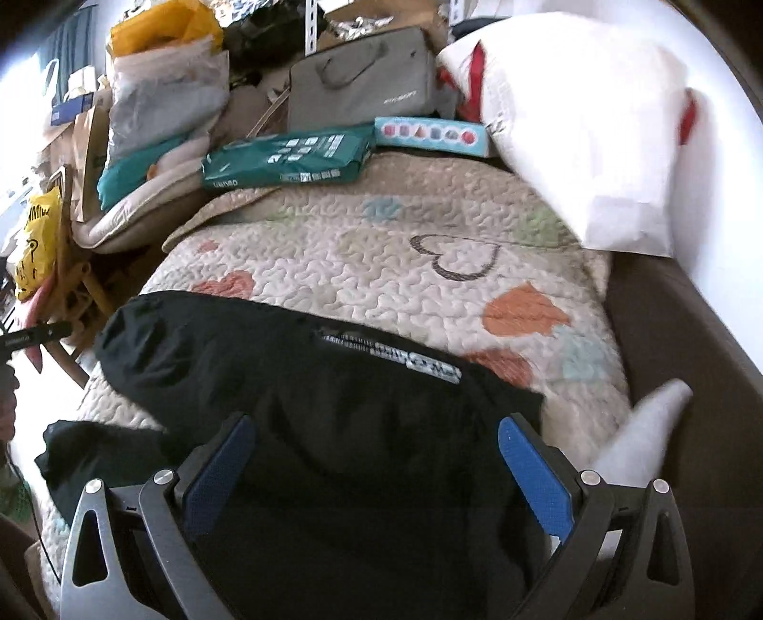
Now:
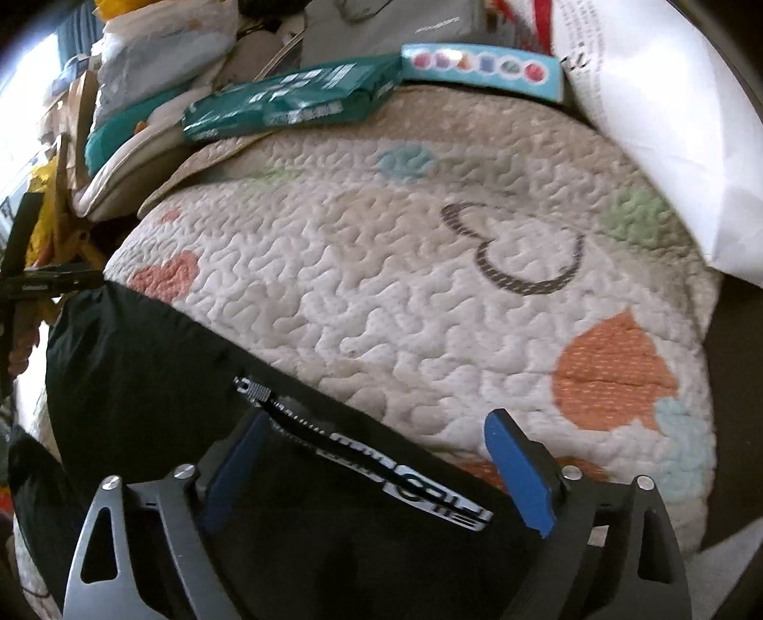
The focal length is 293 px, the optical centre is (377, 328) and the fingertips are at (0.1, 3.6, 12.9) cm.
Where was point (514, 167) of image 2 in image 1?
[454, 207]
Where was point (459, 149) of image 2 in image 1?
[417, 199]
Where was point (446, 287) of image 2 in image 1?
[418, 281]
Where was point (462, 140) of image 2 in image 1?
[419, 193]
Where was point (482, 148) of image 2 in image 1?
[433, 197]
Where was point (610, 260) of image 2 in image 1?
[516, 257]
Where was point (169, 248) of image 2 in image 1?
[220, 269]
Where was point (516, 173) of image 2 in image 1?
[455, 211]
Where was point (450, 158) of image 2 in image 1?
[412, 206]
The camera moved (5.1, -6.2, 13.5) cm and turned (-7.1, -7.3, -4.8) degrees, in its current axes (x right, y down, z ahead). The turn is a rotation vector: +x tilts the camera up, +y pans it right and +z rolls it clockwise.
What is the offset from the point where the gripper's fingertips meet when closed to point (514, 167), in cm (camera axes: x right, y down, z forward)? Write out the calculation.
Same point in image 1: (454, 207)
Lens distortion: too large to triangulate
Estimated depth ≈ 23.3 cm
Right of the camera ≈ 13.5 cm
Down from the camera ≈ -15.8 cm
Offset = (right, down, depth) - fingertips = (13.5, -15.8, 23.3) - (0.1, 3.6, 12.9) = (13.4, -19.4, 10.4) cm
Would the fingertips close on that exact spot? no
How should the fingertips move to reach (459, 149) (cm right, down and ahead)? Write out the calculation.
Same point in image 1: (417, 199)
Lens distortion: too large to triangulate
Estimated depth ≈ 24.7 cm
Right of the camera ≈ 8.3 cm
Down from the camera ≈ -17.9 cm
Offset = (right, down, depth) - fingertips = (8.3, -17.9, 24.7) - (0.1, 3.6, 12.9) = (8.2, -21.5, 11.8) cm
Would the fingertips close on that exact spot? no
